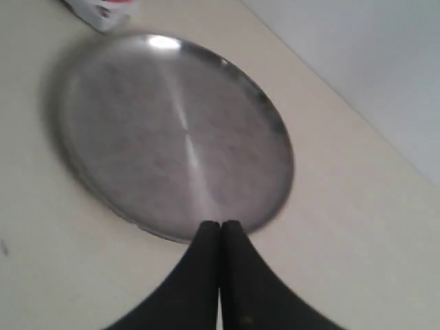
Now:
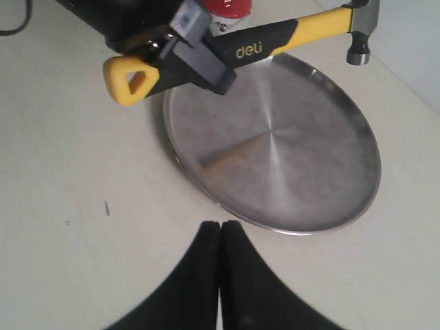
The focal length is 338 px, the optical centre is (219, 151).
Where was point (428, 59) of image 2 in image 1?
[330, 47]
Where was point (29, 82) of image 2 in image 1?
out of view
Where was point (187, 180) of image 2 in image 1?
[94, 201]
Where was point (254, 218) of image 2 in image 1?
[176, 234]
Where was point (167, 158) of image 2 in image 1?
[67, 177]
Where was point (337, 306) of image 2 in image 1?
hidden
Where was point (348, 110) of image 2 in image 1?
[261, 103]
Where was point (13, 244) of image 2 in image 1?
out of view
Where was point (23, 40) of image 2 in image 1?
out of view
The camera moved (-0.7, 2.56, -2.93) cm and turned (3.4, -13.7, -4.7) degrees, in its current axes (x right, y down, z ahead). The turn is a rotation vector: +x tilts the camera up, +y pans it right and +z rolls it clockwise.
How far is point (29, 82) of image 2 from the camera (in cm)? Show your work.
In image 1: out of view, so can't triangulate
Depth by eye ≈ 34.0 cm
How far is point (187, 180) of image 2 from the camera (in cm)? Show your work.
In image 1: (94, 201)
Lens distortion: small
Corrected for the turn = (94, 201) rotated by (-3.4, 13.7, 4.7) degrees = (175, 212)
Disparity in y = 212 − 180 = 32 px
Pixels from centre = 212 − 151 = 61 px
Depth = (focal length × move down − pixels from centre × move ahead) ÷ disparity = (338 × 2.56 − 61 × (-2.93)) ÷ 32 = (865.28 − (-178.73)) ÷ 32 = 1044.01 ÷ 32 = 32.6 cm
